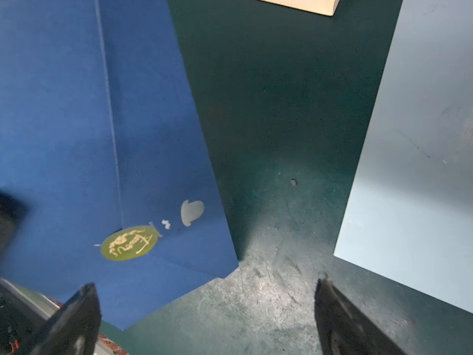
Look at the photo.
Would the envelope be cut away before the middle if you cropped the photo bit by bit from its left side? Yes
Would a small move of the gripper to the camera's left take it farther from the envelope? No
